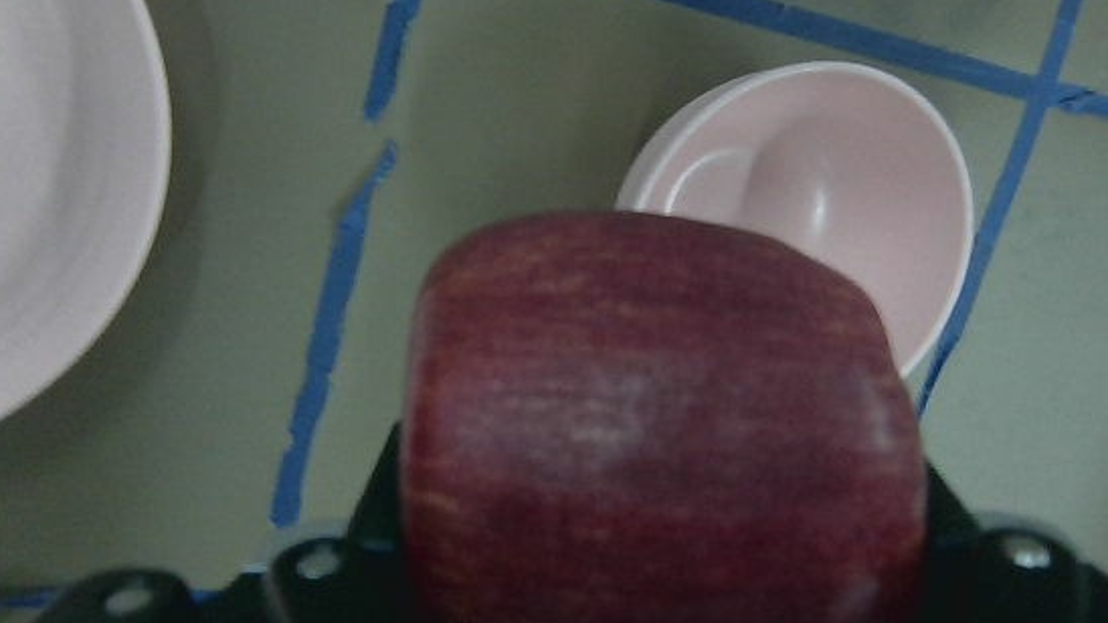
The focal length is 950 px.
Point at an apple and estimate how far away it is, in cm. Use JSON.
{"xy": [664, 474], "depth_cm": 10.8}
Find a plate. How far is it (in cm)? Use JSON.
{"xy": [39, 83], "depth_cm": 26.3}
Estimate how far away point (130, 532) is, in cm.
30.9
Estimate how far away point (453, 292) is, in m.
0.127
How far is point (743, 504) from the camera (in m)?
0.108
